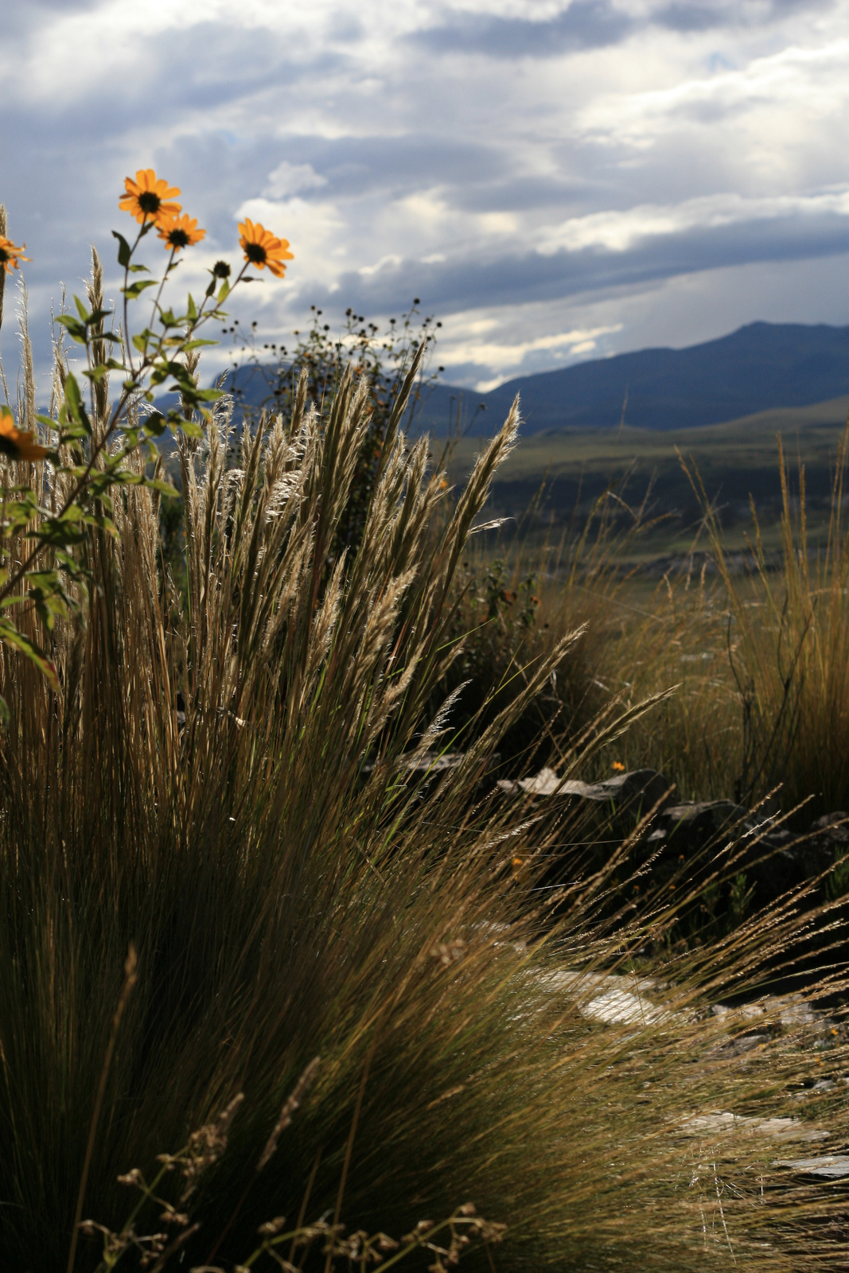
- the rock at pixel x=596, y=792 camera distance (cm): 310.0
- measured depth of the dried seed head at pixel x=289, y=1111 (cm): 119.9
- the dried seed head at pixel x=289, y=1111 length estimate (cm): 11.7
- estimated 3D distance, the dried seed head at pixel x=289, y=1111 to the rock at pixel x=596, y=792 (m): 1.976
